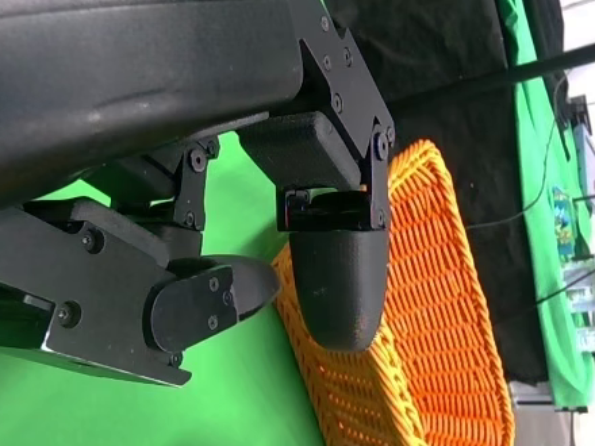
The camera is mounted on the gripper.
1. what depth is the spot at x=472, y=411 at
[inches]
about 18.2 in
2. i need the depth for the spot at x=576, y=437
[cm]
about 110.2 cm
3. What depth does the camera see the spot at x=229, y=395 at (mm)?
about 297 mm
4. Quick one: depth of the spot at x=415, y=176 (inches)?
about 16.6 in
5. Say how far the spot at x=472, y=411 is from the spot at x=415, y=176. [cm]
about 21.7 cm
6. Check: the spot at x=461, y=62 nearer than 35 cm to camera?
no
